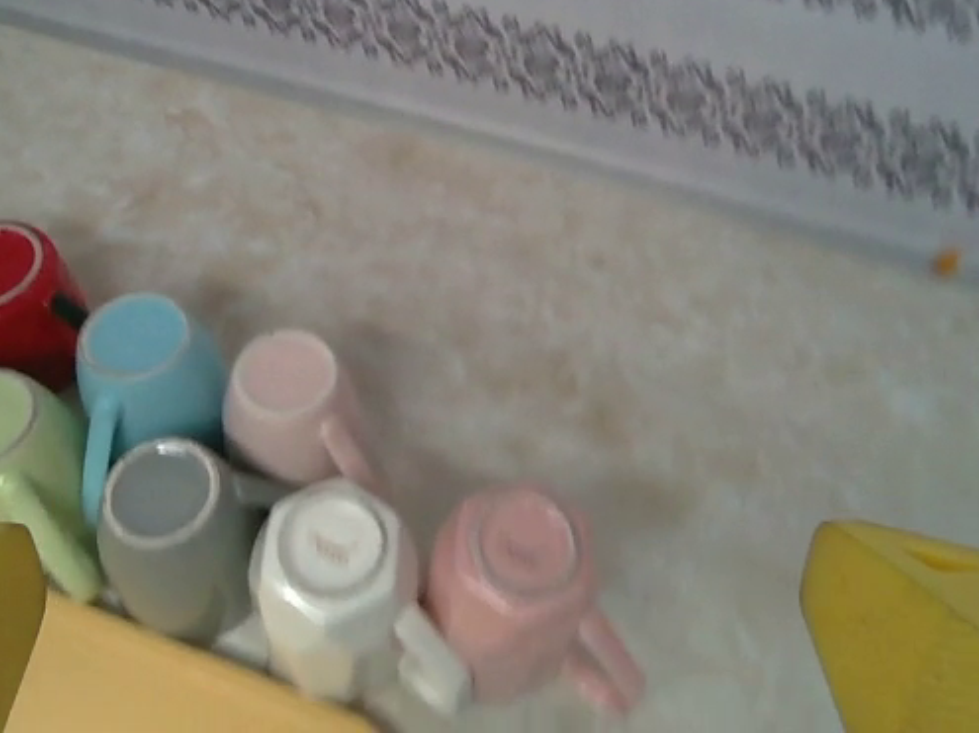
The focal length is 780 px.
- In pixel coordinates with the origin at the top-left and y increasing downward, which has the larger y value: the white mug at pixel 333,579 or the pink mug at pixel 293,415?
- The white mug.
- After a top-bottom mirror of this image, would the white mug at pixel 333,579 sit in the right or left half?
- Left.
- With y growing downward, would a filter keeping objects whose y is greater than the y of the white mug at pixel 333,579 keep the pink mug at pixel 293,415?
- No.
